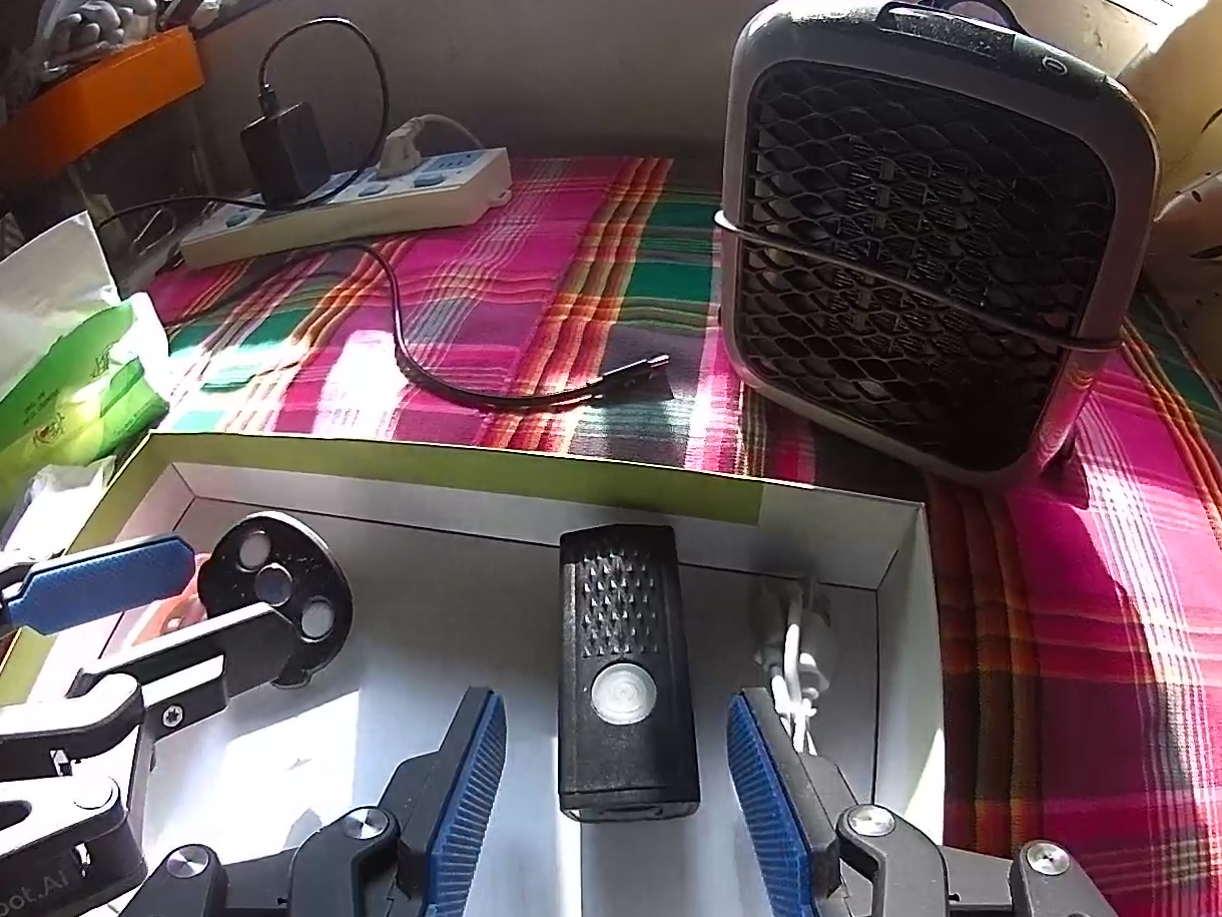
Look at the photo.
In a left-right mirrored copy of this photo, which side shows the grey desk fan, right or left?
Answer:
left
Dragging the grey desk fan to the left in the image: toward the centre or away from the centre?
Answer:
toward the centre
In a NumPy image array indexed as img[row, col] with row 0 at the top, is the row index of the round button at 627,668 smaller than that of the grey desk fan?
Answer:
no
